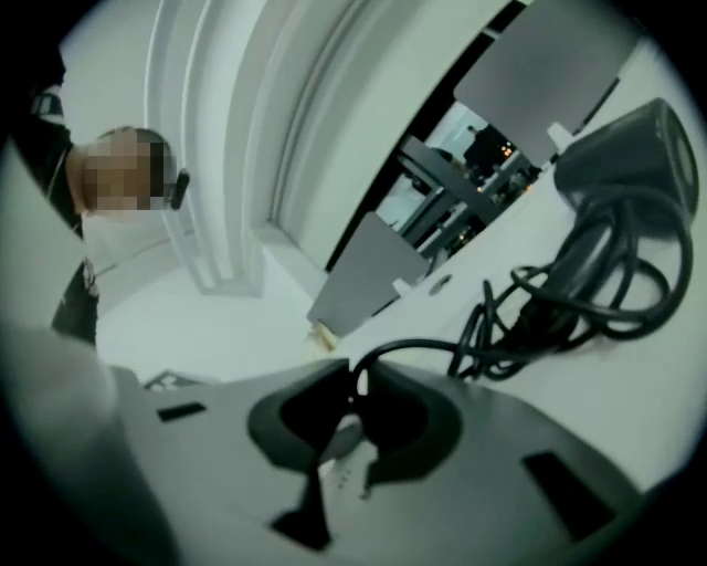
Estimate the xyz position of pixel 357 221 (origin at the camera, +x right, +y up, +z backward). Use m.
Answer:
(0.000, 0.318, -0.900)

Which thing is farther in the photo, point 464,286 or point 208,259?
point 208,259

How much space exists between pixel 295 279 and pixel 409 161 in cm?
92.1

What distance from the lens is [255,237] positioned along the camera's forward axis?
43.04 inches

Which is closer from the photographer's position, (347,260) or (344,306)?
(347,260)

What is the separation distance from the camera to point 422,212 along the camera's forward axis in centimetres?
68.2

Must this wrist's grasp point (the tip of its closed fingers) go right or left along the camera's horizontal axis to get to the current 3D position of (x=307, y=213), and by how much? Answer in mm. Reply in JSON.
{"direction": "left", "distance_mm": 306}

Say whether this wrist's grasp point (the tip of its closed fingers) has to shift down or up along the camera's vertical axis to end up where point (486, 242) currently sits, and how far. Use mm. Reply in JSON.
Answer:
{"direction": "up", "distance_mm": 124}

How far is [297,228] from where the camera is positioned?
43.52 inches

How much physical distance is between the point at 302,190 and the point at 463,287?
3.313 ft

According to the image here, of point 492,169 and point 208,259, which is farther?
point 208,259

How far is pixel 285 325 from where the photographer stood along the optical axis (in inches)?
63.04

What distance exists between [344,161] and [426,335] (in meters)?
0.804

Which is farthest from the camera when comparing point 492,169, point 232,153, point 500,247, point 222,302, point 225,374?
point 222,302

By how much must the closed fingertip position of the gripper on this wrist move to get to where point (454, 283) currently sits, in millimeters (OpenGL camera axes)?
(188, 43, -178)

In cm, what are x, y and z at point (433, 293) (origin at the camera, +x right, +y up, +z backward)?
(16.3, -3.2, -33.7)

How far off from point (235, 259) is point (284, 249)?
76.8 centimetres

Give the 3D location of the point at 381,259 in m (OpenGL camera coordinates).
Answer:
(0.074, 0.059, -0.502)

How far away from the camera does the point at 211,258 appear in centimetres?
120.1

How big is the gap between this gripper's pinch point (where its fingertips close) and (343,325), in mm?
737

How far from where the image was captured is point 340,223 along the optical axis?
0.885m

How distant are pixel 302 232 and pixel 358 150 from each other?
65.8cm

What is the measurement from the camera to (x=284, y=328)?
1.579 metres

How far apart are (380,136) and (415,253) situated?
20.76 inches

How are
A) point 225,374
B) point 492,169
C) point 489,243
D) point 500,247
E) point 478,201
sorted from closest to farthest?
point 500,247
point 489,243
point 478,201
point 492,169
point 225,374

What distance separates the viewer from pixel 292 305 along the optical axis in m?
1.271

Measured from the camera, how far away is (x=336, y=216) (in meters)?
0.874
